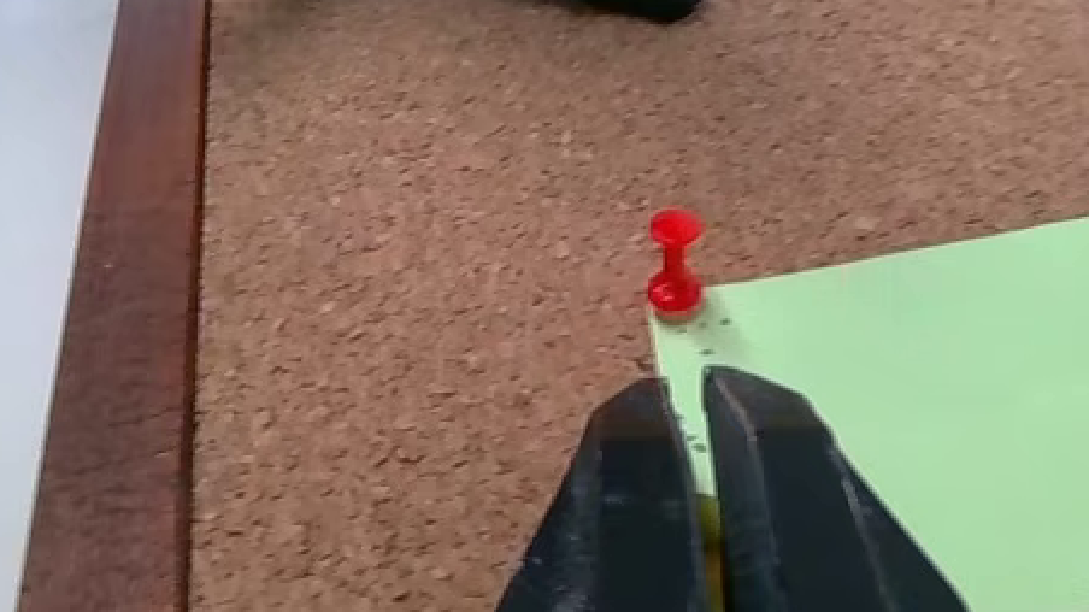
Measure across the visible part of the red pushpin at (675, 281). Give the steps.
True size ≈ 1.6 cm
Opposite edges: (675, 210), (675, 321)
Apparent size = 321 − 210 = 111 px
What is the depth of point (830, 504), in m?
0.075
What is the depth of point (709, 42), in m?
0.176
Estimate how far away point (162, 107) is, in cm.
16.8
